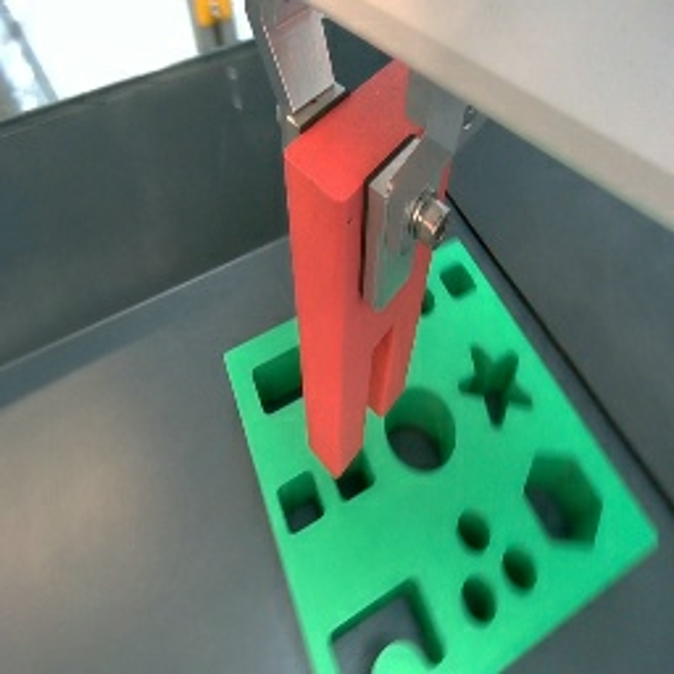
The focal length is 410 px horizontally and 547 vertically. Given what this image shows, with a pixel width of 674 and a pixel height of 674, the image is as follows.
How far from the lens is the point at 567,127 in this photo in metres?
0.066

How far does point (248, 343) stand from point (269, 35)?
0.784 ft

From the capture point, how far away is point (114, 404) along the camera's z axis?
1.202 feet

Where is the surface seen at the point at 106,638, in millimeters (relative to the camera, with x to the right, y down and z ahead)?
(-157, 160, 287)

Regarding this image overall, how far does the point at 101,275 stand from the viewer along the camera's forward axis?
0.386 meters

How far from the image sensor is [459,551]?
0.866 ft

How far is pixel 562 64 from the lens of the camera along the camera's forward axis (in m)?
0.064

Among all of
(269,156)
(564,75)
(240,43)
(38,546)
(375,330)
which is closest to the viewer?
(564,75)

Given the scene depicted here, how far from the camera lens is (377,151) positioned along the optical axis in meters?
0.115

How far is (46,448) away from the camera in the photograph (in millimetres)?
348

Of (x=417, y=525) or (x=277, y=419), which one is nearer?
(x=417, y=525)

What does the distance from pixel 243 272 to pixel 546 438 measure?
0.991 feet

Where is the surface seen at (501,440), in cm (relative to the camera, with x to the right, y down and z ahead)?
(12.5, 5.7, 29.7)

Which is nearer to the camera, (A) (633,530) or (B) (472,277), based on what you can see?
(A) (633,530)

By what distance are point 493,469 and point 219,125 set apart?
31.8cm

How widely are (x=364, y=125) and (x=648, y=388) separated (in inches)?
13.35

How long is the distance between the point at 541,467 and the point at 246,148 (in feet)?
1.079

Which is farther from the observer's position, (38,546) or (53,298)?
(53,298)

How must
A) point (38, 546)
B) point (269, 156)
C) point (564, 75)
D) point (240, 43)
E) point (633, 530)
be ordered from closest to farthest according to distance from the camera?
point (564, 75) < point (633, 530) < point (38, 546) < point (240, 43) < point (269, 156)

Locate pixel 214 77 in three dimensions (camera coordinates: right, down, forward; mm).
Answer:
(-100, -170, 357)

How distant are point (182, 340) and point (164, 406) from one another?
5.4 centimetres

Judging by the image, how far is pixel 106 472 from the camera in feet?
1.112

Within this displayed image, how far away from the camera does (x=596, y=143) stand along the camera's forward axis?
64mm
